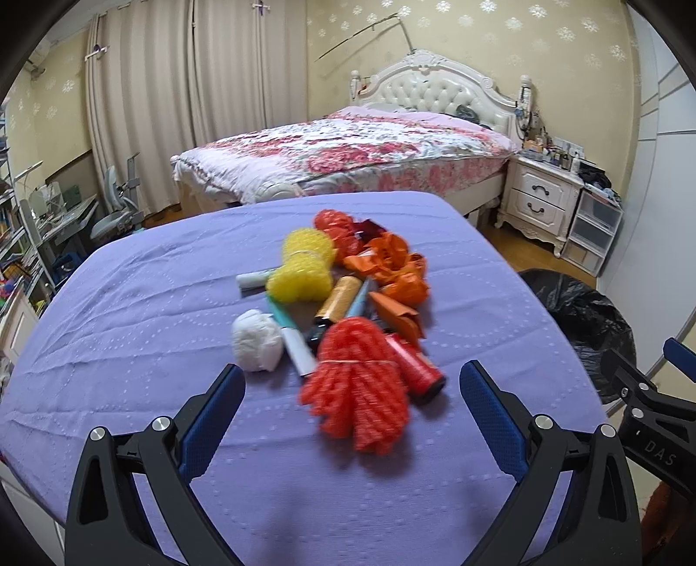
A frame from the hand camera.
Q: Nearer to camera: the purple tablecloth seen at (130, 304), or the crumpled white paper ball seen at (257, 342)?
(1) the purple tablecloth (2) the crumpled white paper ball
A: 2
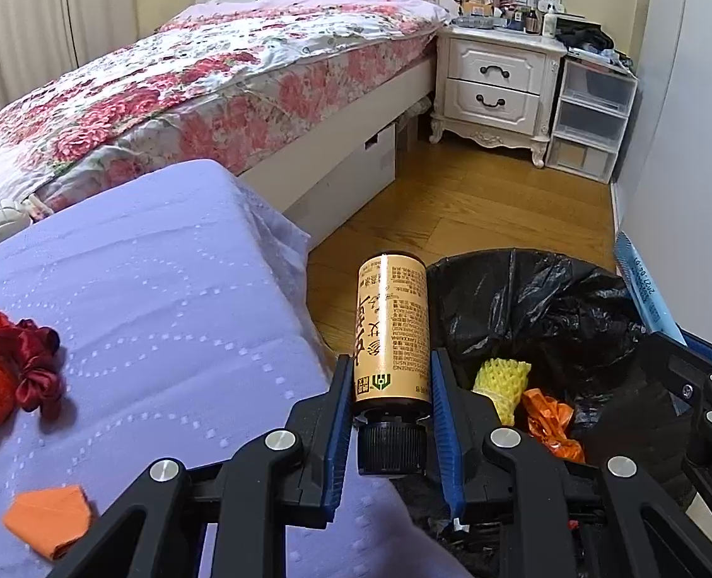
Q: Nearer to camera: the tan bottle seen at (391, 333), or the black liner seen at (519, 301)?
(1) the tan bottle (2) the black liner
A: 1
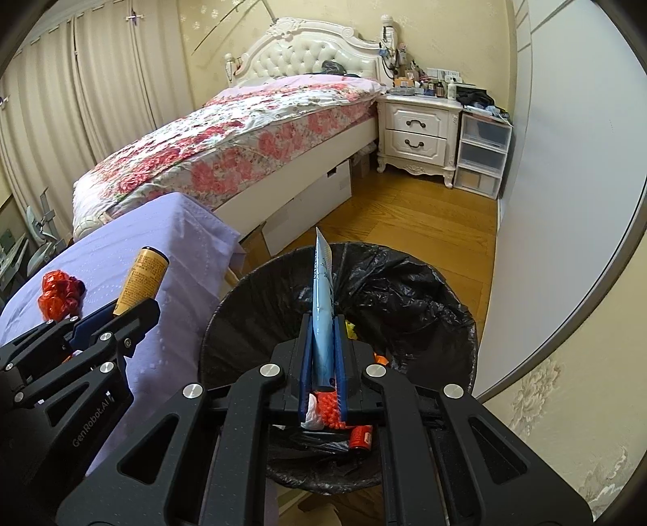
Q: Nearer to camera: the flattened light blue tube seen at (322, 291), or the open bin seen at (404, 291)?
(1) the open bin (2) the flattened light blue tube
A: 2
